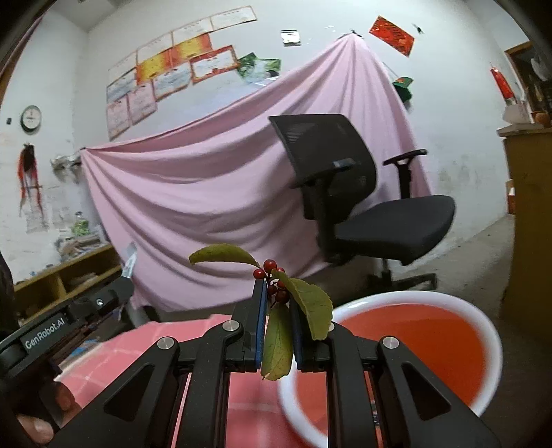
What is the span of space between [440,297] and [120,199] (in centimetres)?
134.5

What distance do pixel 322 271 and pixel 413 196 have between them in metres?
0.659

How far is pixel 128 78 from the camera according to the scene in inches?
35.44

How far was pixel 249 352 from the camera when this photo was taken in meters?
0.068

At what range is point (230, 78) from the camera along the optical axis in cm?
93.3

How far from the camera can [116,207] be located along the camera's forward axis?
3.116 feet

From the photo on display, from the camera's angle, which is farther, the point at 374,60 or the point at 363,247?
the point at 374,60

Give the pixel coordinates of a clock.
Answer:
[31, 118]

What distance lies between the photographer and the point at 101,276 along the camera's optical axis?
32.36 inches

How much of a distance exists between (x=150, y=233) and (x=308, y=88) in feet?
3.671

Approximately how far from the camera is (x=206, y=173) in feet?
3.234

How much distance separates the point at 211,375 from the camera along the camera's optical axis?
53 millimetres

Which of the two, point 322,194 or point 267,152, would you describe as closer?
point 322,194

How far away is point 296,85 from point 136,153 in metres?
0.938

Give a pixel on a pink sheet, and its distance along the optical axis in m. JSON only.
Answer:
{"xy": [207, 193], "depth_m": 0.982}

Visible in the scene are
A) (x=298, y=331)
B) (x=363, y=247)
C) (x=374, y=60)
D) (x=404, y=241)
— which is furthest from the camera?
(x=374, y=60)

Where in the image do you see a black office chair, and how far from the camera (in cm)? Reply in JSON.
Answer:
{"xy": [362, 193], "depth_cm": 91.3}

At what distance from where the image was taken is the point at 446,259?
101.6 cm

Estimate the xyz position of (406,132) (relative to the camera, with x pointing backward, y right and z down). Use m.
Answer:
(-0.895, 0.715, -0.529)

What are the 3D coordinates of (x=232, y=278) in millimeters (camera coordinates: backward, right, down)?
(-1032, -209, 244)
